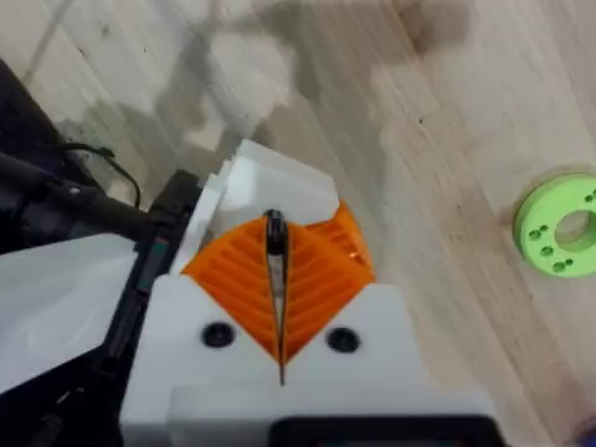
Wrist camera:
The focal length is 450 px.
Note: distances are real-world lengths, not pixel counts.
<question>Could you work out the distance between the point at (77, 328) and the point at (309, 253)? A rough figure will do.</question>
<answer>about 11 cm</answer>
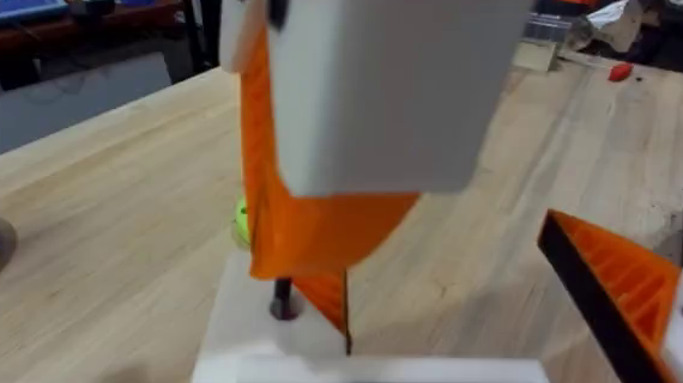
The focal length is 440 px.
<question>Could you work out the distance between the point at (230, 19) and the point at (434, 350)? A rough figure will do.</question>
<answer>about 27 cm</answer>
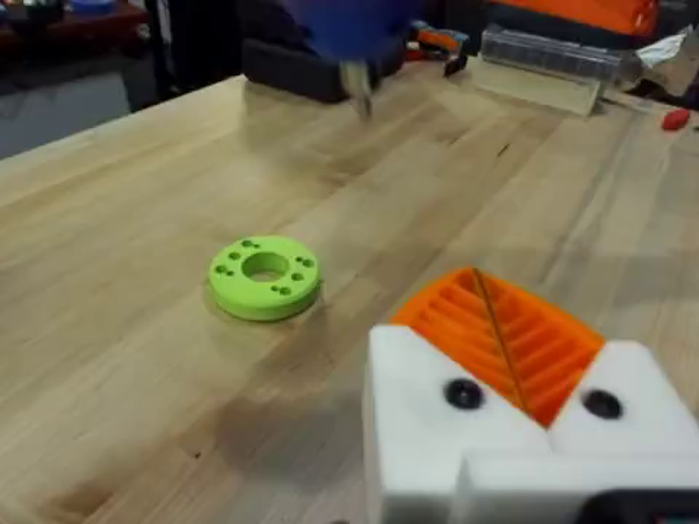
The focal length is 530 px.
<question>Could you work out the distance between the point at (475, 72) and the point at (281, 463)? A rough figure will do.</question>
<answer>about 71 cm</answer>
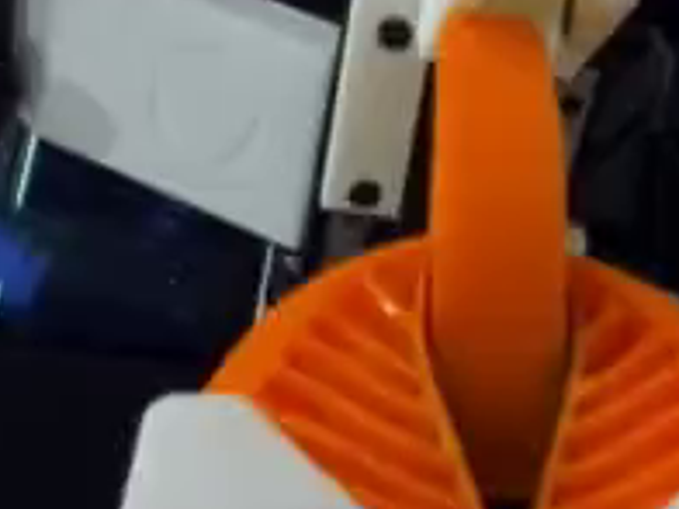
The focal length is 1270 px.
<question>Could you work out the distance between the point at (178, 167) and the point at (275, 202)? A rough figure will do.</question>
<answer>about 3 cm</answer>
